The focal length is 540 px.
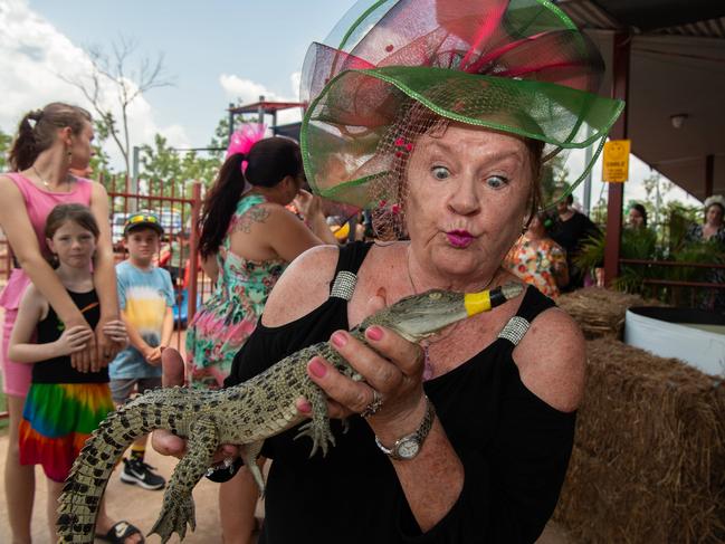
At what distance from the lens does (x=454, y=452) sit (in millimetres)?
1317

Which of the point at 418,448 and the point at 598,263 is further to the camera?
the point at 598,263

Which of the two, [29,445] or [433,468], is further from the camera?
[29,445]

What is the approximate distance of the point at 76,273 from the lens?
144 inches

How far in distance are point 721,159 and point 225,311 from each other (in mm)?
16332

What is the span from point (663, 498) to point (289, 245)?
8.93 feet

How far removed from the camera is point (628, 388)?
11.3 ft

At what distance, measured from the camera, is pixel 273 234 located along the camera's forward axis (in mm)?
3352

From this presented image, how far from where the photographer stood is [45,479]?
15.7 ft

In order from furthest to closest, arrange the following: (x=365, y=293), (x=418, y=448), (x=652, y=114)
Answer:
1. (x=652, y=114)
2. (x=365, y=293)
3. (x=418, y=448)

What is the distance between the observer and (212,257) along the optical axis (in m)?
3.88

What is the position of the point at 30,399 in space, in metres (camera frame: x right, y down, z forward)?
(-2.09, 0.80, 3.38)

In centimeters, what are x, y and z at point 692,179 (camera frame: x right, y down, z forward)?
(1133, -319, 1848)

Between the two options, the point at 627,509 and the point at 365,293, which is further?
the point at 627,509

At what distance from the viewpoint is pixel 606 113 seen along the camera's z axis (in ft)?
4.95

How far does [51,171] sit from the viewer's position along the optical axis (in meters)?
3.57

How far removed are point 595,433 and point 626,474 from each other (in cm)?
34

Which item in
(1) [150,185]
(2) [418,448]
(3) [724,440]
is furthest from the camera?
(1) [150,185]

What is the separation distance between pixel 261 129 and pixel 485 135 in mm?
2879

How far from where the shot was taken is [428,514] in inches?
51.4

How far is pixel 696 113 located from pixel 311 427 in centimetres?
1160

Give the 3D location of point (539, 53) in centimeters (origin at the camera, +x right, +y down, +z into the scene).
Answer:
(52, -64, 157)

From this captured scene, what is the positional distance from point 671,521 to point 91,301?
390 centimetres
